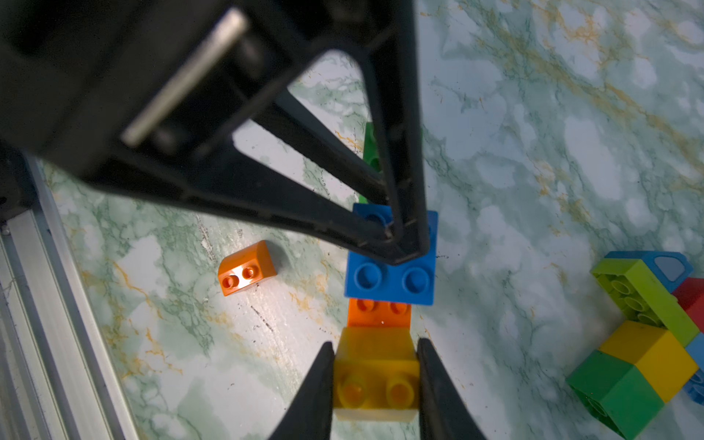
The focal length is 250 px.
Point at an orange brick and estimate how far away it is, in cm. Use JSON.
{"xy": [248, 266], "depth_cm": 18.2}
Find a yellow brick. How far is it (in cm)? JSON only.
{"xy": [377, 367], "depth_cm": 8.5}
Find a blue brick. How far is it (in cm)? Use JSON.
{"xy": [404, 283], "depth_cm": 8.4}
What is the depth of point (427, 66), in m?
0.246
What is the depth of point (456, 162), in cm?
23.2
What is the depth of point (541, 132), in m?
0.240
